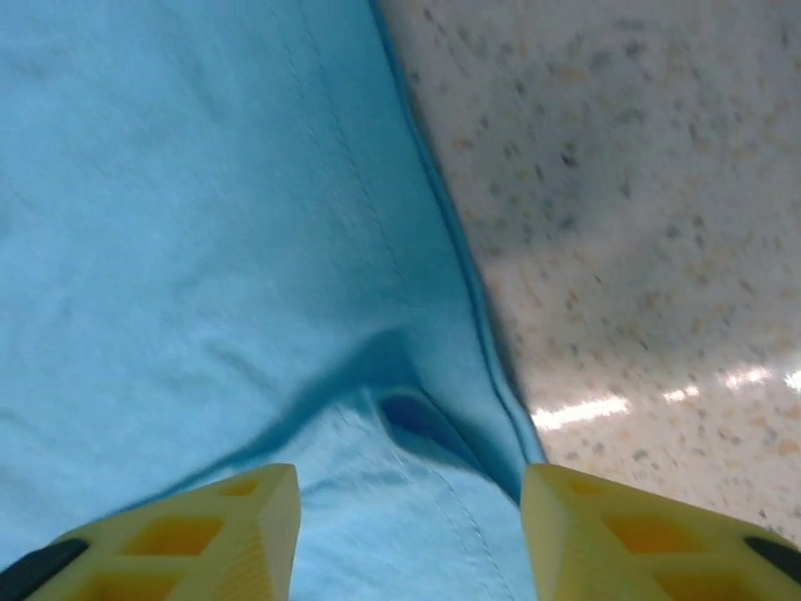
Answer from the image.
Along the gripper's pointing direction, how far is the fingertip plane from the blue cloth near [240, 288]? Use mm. Something like 52 mm.
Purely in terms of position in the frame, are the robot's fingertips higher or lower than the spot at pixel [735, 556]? In the frame, the robot's fingertips appear higher than the spot at pixel [735, 556].
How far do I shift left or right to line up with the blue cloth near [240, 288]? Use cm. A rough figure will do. About 5 cm left.
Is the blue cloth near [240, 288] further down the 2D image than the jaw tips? No.
